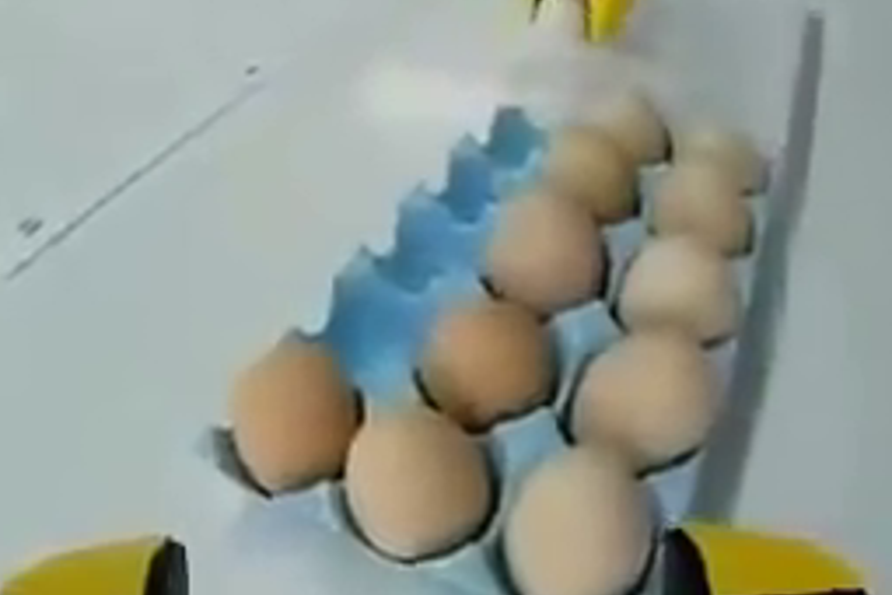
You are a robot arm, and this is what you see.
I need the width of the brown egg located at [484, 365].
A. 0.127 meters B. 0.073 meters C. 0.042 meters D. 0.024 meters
C
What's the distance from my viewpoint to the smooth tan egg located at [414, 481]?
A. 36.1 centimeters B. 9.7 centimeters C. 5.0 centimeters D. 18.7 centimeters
D
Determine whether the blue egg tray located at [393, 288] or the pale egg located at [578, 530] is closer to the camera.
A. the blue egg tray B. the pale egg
B
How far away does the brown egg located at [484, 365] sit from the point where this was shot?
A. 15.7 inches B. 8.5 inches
B
